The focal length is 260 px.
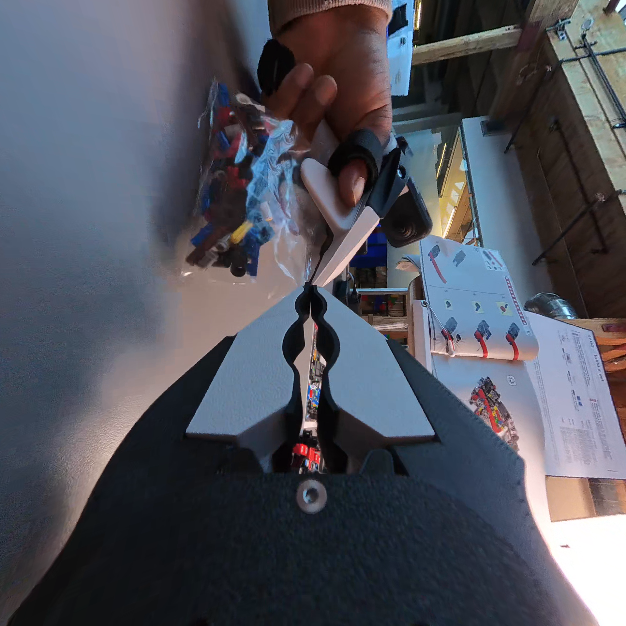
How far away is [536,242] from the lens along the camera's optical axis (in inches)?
158.76

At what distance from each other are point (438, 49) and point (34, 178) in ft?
20.17

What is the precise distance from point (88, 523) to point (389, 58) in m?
4.85

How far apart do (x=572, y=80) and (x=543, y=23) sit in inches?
43.96

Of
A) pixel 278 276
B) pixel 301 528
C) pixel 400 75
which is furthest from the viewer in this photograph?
pixel 400 75

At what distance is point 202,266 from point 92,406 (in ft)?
0.23

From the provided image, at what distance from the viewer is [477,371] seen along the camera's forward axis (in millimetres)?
425

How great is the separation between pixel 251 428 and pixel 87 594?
0.03 m

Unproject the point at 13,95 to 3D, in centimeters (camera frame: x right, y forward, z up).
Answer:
(-7.5, 6.5, 5.4)

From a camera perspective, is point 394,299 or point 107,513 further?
point 394,299

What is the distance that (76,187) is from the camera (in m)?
0.08

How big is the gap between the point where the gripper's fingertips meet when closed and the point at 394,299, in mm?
4887

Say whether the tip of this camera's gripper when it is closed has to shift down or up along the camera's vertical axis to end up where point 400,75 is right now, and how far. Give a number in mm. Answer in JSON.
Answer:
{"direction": "up", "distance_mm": 3190}

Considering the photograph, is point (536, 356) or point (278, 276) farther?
point (536, 356)

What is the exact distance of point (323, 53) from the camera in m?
0.17

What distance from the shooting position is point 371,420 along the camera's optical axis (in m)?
0.07

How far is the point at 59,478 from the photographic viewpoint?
0.07 metres

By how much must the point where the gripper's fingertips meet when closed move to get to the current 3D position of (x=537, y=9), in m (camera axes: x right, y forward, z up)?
(3.043, 3.402, 4.092)

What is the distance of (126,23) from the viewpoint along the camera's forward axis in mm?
95

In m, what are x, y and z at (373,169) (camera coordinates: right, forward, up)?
(0.038, 0.166, 0.091)

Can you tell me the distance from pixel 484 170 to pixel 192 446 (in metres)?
6.18

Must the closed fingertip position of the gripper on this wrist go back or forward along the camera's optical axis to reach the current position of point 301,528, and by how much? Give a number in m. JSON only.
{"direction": "back", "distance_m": 0.107}

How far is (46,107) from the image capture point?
0.236ft

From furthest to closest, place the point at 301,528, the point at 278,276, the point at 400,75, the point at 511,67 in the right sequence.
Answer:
1. the point at 511,67
2. the point at 400,75
3. the point at 278,276
4. the point at 301,528

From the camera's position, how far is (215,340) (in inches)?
5.79

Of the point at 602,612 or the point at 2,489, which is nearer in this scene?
the point at 2,489

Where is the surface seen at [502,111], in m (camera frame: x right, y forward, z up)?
(3.532, 4.892, 3.750)
